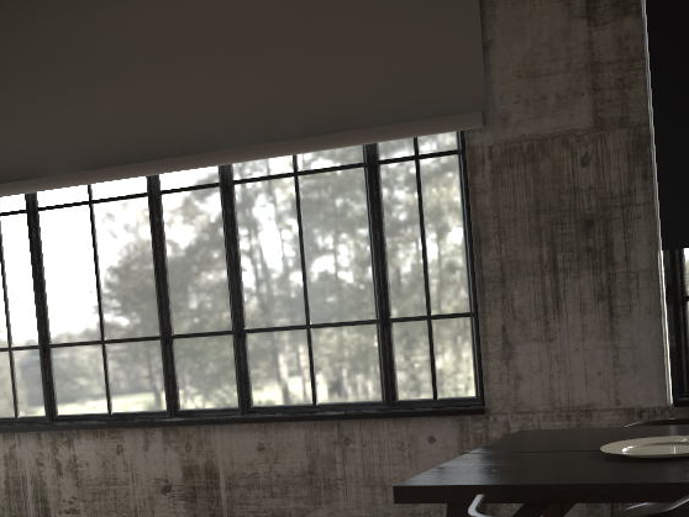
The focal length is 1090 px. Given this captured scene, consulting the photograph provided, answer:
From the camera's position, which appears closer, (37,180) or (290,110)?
(290,110)

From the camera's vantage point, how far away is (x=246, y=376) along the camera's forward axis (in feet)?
25.2

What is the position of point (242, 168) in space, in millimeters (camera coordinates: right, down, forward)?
(-699, -615, 7725)

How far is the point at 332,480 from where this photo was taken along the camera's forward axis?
23.9 feet

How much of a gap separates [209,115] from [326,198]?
3.32 feet

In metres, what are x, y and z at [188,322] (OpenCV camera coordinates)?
(-1.11, 0.46, 7.91)

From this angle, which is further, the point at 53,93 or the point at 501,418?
the point at 53,93

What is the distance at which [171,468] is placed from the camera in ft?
25.7

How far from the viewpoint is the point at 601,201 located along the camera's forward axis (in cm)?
651

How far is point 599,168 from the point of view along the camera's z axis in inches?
257

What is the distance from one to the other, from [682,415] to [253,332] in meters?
2.99

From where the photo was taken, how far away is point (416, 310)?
7.14 metres

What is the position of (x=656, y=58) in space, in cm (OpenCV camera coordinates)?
(181, -116, 641)

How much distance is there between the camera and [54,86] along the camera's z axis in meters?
8.27

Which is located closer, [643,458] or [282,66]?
[643,458]

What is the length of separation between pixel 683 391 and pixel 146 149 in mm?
4034

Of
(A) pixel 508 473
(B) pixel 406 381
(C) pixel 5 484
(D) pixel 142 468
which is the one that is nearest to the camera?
(A) pixel 508 473

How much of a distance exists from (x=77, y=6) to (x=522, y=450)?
5.12 m

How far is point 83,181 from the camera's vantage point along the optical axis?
8021 millimetres

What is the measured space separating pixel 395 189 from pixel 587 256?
1.38 meters

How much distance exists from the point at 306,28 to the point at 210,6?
762 mm

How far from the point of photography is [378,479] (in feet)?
23.4

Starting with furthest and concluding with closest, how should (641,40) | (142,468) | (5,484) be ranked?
(5,484)
(142,468)
(641,40)
